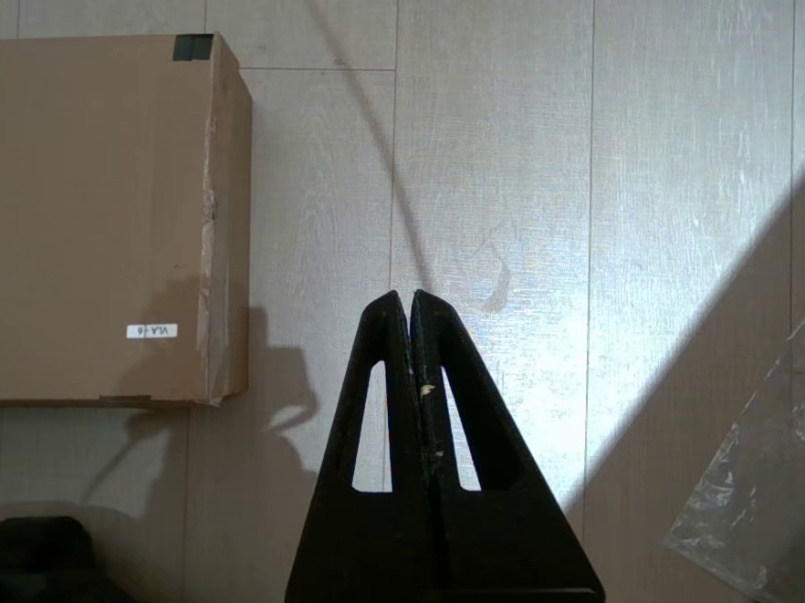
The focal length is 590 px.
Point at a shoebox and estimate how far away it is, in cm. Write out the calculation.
Location: (13, 220)
Opposite edges: (18, 406), (20, 40)
Apparent size = √((20 - 18)² + (406 - 40)²) = 366 px
Physical size ≈ 30.7 cm
Distance from the camera = focal length × physical size / apparent size = 590 × 30.7 / 366 = 49.5 cm
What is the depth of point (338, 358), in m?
0.600
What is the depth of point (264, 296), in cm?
60.7
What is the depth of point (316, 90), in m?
0.606
